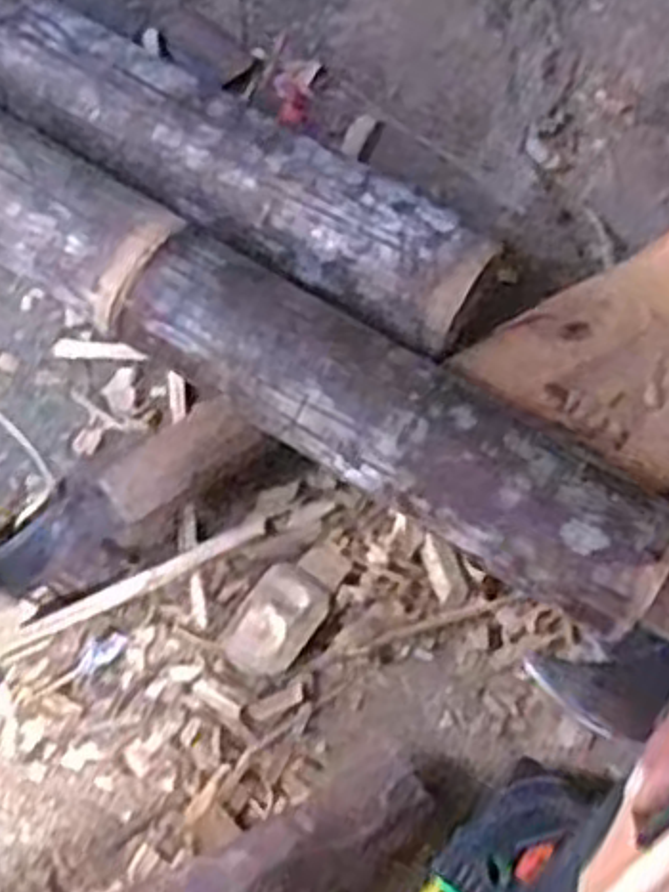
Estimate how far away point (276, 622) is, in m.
0.585
